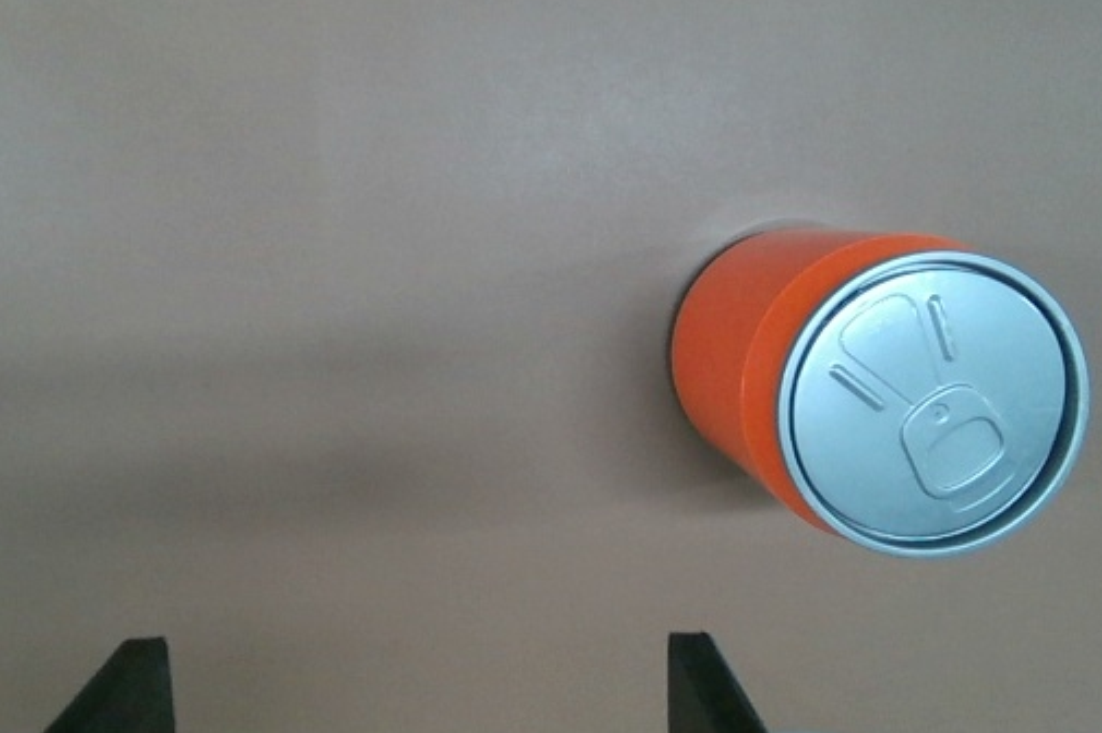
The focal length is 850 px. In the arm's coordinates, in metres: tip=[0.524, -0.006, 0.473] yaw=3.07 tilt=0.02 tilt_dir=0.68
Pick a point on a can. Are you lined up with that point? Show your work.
Can: at (891, 378)
Spot straight below the gripper: (467, 334)
Error right in the image ≈ 0.226 m
Error up in the image ≈ -0.001 m
Image right, in the arm's axes = (cos(yaw), sin(yaw)) = (cos(3.07), sin(3.07)) = (-0.997, 0.072)
Image up, in the arm's axes = (-sin(yaw), cos(yaw)) = (-0.072, -0.997)
Move = error right × image right + error up × image up = 0.226 × (-0.997, 0.072) + (-0.001) × (-0.072, -0.997) = (-0.225, 0.017) m
Target = tip + move = (0.524, -0.006) + (-0.225, 0.017) = (0.299, 0.011) m
Distance to move = √((-0.225)² + 0.017²) = 0.226 m
Lined up (within 0.02 m)? 0.226 ≥ 0.02, so no
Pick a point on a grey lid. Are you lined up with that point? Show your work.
Grey lid: at (935, 380)
Spot straight below the gripper: (467, 334)
Error right in the image ≈ 0.248 m
Error up in the image ≈ -0.002 m
Image right, in the arm's axes = (cos(yaw), sin(yaw)) = (cos(3.07), sin(3.07)) = (-0.997, 0.072)
Image up, in the arm's axes = (-sin(yaw), cos(yaw)) = (-0.072, -0.997)
Move = error right × image right + error up × image up = 0.248 × (-0.997, 0.072) + (-0.002) × (-0.072, -0.997) = (-0.247, 0.020) m
Target = tip + move = (0.524, -0.006) + (-0.247, 0.020) = (0.277, 0.014) m
Distance to move = √((-0.247)² + 0.020²) = 0.248 m
Lined up (within 0.02 m)? 0.248 ≥ 0.02, so no
